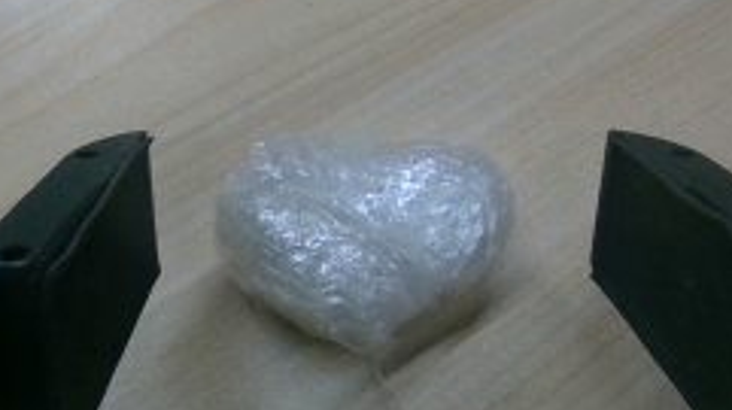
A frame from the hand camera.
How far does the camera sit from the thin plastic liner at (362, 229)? approximately 10.2 centimeters
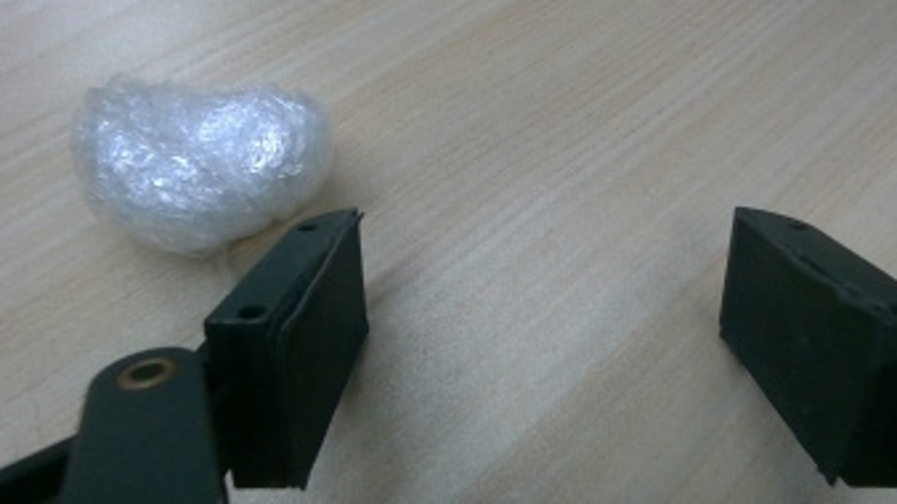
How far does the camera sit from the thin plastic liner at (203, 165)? approximately 10.1 centimeters
